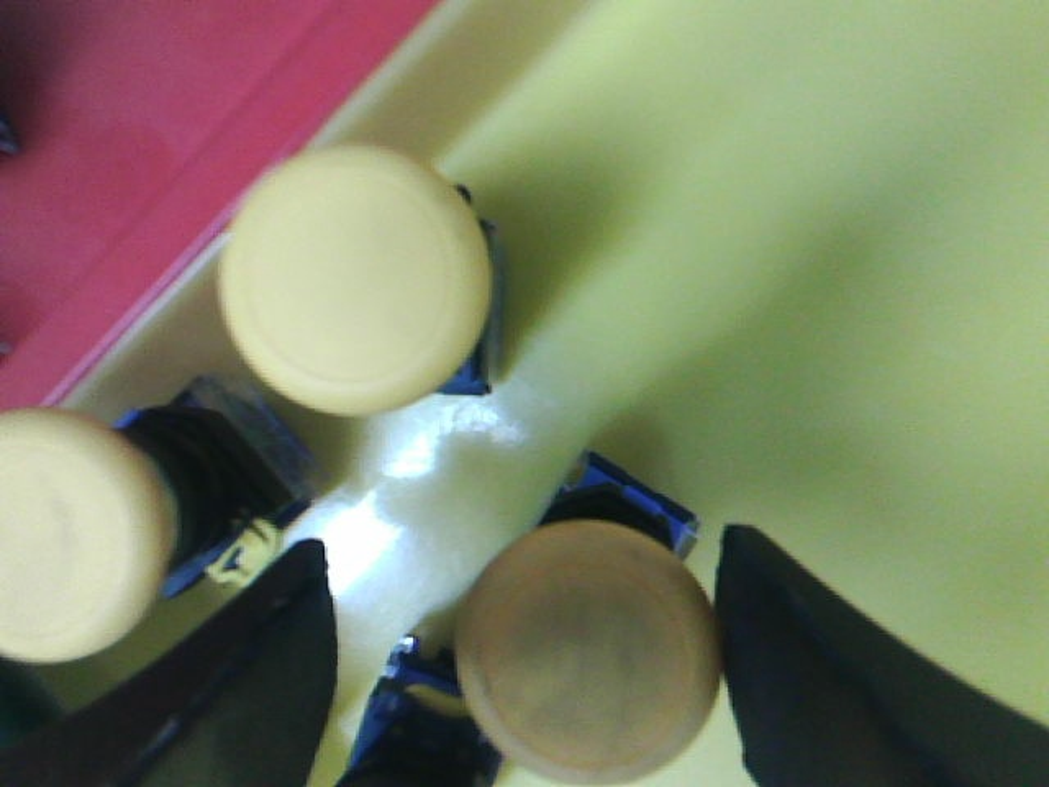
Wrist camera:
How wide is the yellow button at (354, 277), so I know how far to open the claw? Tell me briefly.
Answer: Around 3.9 cm across.
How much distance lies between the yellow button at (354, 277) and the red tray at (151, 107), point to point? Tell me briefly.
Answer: Approximately 11.3 cm.
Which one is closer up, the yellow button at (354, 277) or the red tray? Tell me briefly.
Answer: The yellow button is nearer the lens.
